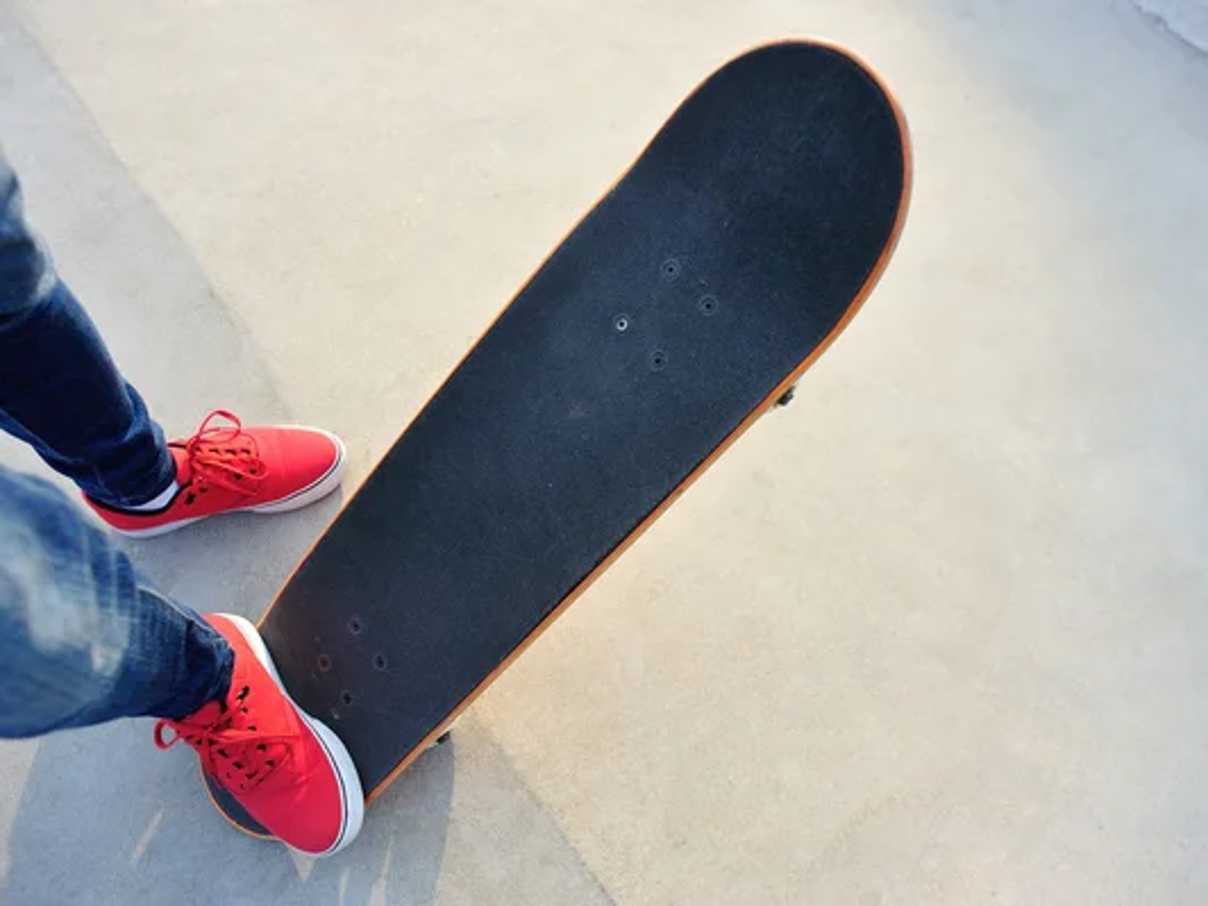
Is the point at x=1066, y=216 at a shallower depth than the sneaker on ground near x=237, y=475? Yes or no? No.
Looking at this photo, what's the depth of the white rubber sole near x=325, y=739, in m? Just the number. 1.027
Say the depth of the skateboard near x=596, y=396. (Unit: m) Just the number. 1.012
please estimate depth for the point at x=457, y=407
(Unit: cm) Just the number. 104.9
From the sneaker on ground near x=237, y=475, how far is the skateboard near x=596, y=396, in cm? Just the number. 37.8
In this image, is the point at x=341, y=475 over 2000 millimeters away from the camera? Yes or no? No.
